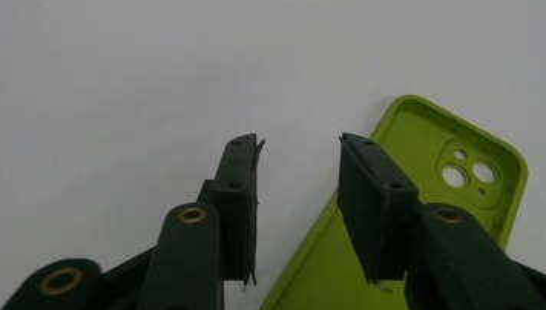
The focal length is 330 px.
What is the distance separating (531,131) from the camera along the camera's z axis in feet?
0.652

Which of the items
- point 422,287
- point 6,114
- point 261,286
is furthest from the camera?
point 6,114

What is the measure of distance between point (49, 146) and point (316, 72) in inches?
6.06

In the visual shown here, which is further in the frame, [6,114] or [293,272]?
[6,114]

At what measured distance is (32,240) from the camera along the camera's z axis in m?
0.144

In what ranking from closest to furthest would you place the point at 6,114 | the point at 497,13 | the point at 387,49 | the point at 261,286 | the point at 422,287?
the point at 422,287
the point at 261,286
the point at 6,114
the point at 387,49
the point at 497,13

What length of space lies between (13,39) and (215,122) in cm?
14.1

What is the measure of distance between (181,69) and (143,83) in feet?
0.078

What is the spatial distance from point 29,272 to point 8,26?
0.160m

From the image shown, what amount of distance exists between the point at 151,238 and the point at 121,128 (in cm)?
6.3

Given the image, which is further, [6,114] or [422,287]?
[6,114]

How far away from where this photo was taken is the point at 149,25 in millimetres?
213

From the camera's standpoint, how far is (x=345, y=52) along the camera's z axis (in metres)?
0.216

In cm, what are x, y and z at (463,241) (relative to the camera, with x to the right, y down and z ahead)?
(3.6, 1.6, 6.4)

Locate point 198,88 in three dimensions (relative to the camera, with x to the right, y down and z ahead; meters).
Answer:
(-0.044, -0.039, 0.192)

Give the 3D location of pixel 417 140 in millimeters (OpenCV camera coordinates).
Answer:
(81, -8, 187)

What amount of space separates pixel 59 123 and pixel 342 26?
18.6 centimetres

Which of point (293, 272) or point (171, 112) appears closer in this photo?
point (293, 272)

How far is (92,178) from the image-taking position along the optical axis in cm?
16.0

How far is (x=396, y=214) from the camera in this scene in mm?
75

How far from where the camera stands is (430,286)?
0.067 m

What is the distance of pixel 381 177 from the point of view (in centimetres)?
7.9

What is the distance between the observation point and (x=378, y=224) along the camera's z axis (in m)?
0.078
